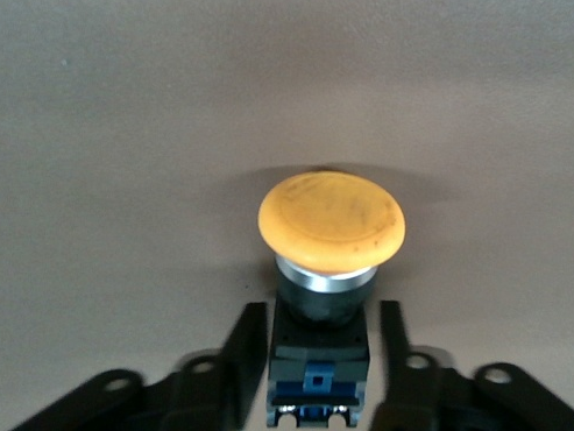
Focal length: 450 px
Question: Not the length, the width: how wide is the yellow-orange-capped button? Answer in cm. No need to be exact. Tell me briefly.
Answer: 4 cm wide.

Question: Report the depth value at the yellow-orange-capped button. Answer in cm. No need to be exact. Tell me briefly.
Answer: 12 cm.

